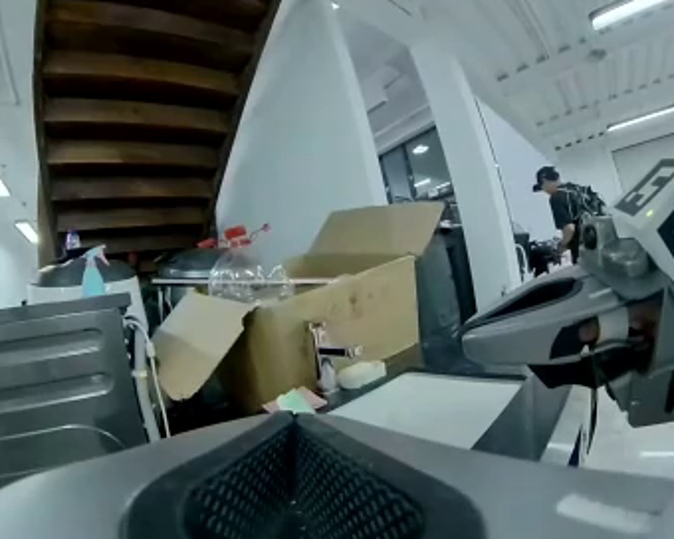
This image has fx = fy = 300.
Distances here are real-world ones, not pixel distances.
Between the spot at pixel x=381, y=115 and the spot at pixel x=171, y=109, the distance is 521 cm.
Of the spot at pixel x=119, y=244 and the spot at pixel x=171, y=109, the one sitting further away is the spot at pixel x=119, y=244.
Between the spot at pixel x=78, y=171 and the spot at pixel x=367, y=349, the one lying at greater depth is the spot at pixel x=78, y=171.
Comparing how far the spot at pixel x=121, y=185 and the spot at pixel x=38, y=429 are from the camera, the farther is the spot at pixel x=121, y=185.
